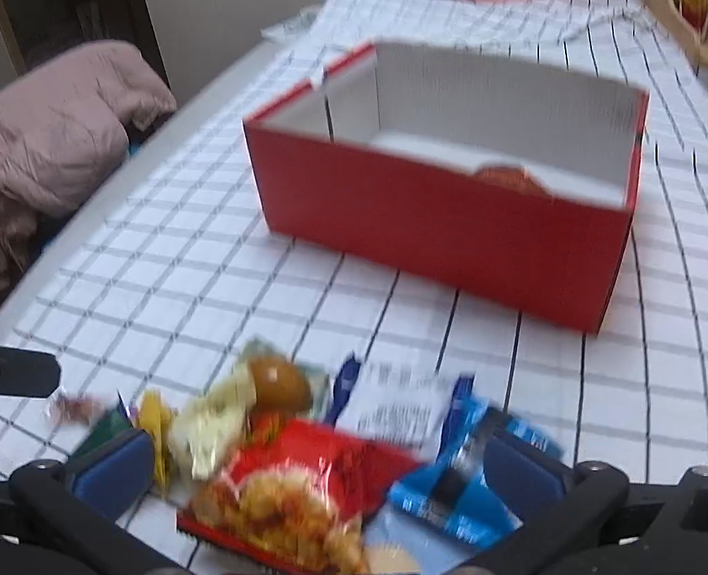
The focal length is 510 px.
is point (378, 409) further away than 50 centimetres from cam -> no
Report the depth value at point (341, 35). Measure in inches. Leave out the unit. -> 33.7
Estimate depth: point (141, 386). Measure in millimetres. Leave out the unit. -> 335
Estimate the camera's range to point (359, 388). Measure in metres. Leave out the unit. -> 0.304
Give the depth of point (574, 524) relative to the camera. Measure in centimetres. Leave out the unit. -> 6.8
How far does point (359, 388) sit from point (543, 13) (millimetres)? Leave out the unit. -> 873
